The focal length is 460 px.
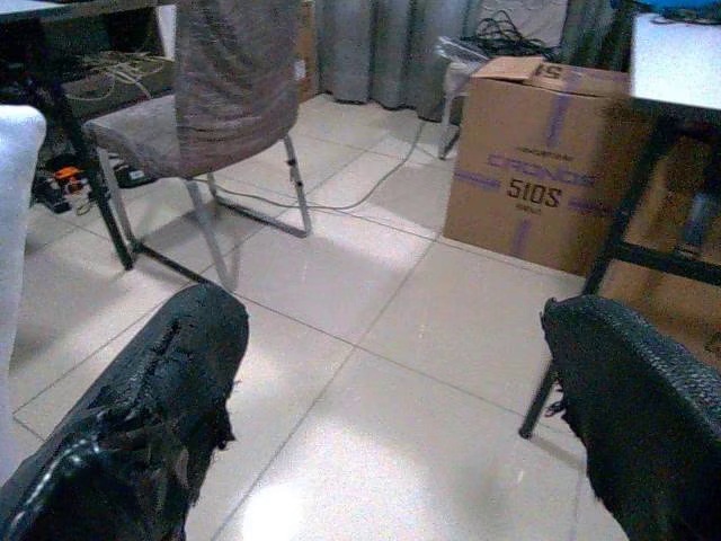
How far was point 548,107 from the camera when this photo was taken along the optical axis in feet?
3.714

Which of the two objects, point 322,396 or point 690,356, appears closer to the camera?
point 690,356

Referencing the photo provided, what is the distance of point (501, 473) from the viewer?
881 millimetres

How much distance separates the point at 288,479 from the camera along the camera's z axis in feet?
2.839

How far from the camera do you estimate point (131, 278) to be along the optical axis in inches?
51.21

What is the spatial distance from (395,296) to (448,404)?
1.147ft

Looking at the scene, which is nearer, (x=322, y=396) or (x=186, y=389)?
(x=186, y=389)

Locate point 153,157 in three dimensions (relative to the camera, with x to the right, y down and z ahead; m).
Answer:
(-0.484, -0.256, 1.066)

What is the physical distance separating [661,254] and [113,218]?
124.8cm

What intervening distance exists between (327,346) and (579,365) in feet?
3.442

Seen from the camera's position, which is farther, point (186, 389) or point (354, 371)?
point (354, 371)

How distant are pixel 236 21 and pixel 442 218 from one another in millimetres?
915

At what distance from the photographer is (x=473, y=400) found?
1.003 metres

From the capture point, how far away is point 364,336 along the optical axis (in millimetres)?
1142

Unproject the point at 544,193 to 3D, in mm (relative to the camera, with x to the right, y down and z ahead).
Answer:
(501, -201, 1250)

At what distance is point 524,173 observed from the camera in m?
1.246

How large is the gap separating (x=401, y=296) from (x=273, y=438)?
51.1cm

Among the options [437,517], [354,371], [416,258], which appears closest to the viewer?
[437,517]

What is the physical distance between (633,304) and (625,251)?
0.246m

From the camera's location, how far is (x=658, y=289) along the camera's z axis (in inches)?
32.98

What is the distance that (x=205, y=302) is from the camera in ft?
0.287

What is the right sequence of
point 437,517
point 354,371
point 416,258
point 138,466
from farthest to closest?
point 416,258 → point 354,371 → point 437,517 → point 138,466

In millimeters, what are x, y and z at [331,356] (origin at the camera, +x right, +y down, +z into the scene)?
(-70, 214, 1090)
